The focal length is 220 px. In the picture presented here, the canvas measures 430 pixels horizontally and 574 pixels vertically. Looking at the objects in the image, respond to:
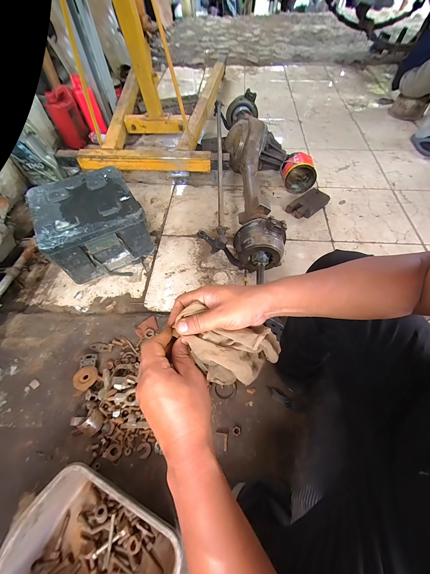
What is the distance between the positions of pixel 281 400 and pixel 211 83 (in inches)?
71.82

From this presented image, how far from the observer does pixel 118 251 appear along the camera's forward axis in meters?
0.880

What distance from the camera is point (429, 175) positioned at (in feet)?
3.343

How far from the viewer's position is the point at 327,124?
1343 millimetres

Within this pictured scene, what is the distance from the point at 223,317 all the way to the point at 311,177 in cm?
114.7

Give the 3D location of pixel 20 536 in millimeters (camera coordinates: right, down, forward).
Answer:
(-398, 510, 441)

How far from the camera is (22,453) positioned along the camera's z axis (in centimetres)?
58.7

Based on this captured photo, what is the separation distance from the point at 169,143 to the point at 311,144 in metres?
0.873

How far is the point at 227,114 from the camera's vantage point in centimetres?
126.5

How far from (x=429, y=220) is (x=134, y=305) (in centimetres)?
128.7

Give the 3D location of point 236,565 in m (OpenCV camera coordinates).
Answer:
(0.016, 0.204, 0.158)

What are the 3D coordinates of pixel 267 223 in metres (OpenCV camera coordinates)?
(0.176, -0.211, 0.718)

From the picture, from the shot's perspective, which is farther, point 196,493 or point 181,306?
point 181,306

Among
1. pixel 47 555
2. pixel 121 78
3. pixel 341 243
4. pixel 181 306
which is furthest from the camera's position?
pixel 121 78

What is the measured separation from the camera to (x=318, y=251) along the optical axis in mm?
937

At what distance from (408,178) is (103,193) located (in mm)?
1388

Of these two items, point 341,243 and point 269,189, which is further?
point 269,189

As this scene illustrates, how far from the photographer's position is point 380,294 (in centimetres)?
27.0

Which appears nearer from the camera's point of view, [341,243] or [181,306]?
[181,306]

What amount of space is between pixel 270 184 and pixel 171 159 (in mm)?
538

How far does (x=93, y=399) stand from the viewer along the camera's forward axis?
0.638 metres

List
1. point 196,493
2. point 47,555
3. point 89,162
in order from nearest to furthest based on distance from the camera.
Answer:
1. point 196,493
2. point 47,555
3. point 89,162

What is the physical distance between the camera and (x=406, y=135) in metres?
1.118
